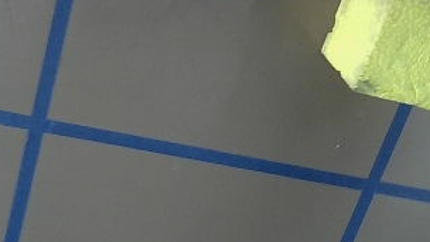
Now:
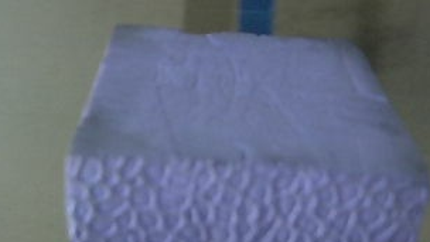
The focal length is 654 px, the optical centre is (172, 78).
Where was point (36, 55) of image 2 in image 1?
out of view
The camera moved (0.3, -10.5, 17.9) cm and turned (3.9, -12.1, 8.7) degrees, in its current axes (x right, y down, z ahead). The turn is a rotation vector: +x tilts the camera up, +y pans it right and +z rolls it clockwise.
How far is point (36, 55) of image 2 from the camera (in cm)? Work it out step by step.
Same point in image 1: out of view, so can't triangulate
Depth by eye ≈ 19.6 cm
